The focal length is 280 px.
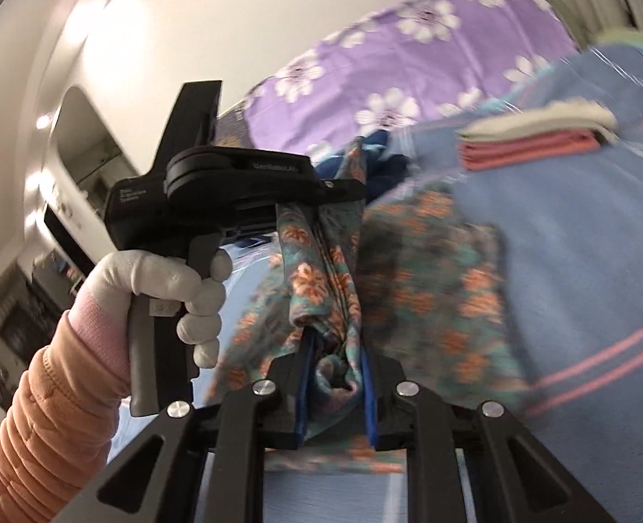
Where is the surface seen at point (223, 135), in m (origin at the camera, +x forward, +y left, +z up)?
(1.244, 0.497, 0.631)

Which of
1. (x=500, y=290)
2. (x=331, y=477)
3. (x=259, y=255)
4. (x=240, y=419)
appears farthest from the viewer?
(x=259, y=255)

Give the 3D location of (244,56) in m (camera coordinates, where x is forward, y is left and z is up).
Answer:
(1.056, 0.387, 0.992)

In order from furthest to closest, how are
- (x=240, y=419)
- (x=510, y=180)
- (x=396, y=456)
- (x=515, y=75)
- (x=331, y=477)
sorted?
1. (x=515, y=75)
2. (x=510, y=180)
3. (x=331, y=477)
4. (x=396, y=456)
5. (x=240, y=419)

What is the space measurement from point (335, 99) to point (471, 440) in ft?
3.641

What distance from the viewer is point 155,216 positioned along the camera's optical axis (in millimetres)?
118

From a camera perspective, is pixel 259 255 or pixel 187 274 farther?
pixel 259 255

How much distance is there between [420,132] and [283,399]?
66.8 centimetres

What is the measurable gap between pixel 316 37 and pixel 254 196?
48.57 inches

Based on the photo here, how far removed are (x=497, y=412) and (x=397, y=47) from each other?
1122 millimetres

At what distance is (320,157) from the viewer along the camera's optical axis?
3.320 feet

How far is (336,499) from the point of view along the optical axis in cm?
12.5

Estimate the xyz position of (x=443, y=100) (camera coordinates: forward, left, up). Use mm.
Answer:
(765, -405, 543)

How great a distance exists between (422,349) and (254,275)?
323 millimetres

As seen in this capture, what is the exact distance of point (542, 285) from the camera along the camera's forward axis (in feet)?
0.486

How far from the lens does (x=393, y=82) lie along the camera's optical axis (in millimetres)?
836

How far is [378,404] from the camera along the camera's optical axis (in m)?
0.074

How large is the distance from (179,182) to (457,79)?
3.280 ft

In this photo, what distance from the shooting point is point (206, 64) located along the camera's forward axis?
1115mm

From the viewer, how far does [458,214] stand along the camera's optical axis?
0.246 metres

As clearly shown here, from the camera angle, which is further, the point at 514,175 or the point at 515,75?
the point at 515,75

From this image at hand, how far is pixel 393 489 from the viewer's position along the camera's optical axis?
0.115 m

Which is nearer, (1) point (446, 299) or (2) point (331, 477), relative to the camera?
(2) point (331, 477)
